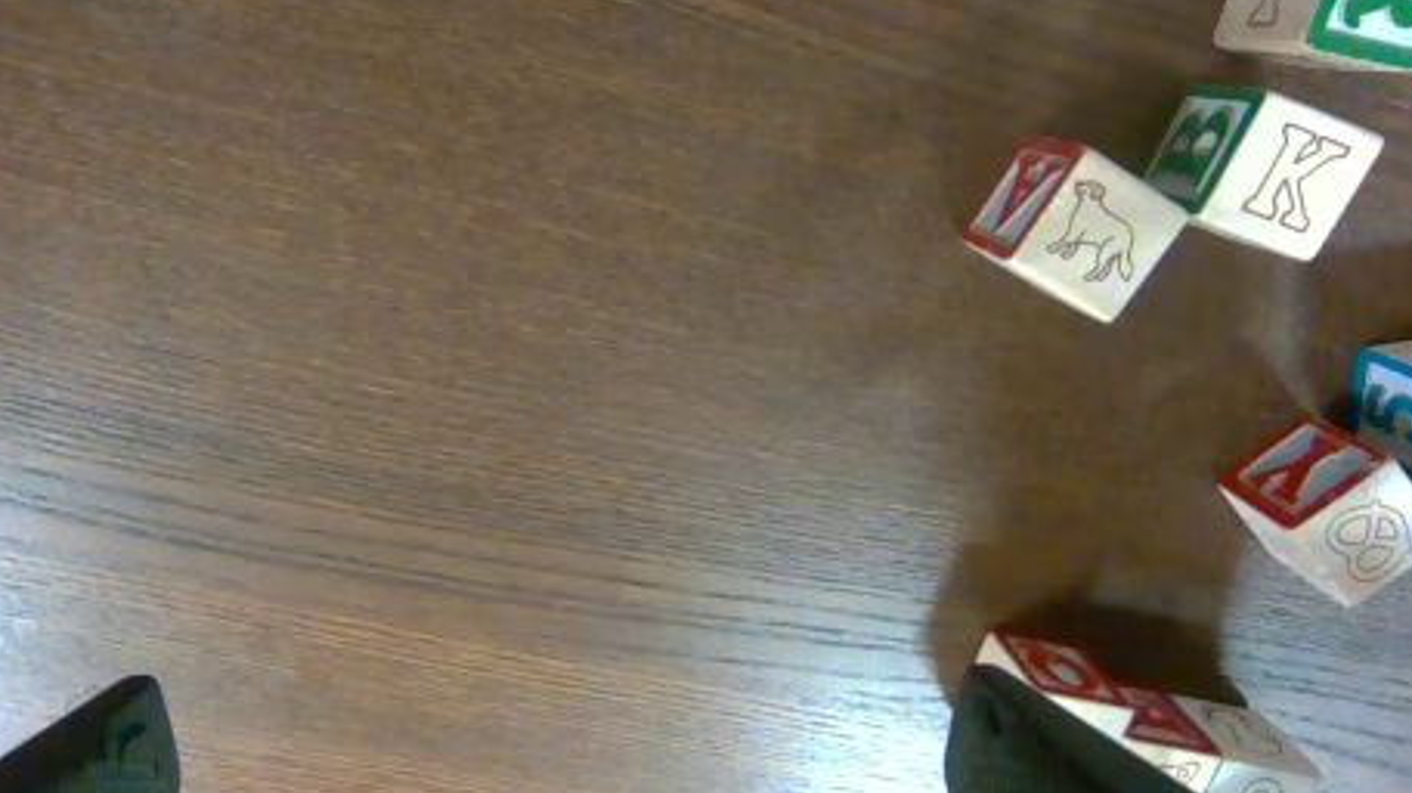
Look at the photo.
From the camera's spot, on which side of the pale wooden block at <1079, 227> should I tell someone to look for the butterfly block at <1326, 503>, left or right? Format: JSON
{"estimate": "right"}
Would a block dropped immediately to the image-left of the pale wooden block at <1079, 227> crowd the space between the pale wooden block at <1079, 227> and the butterfly block at <1326, 503>? Format: JSON
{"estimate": "no"}
Calling sorted(objects, key=lambda o: o.y) on pixel coordinates with y pointing down, which is first, the butterfly block at <1326, 503> or the pale wooden block at <1079, 227>? Format: JSON
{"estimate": "the pale wooden block"}
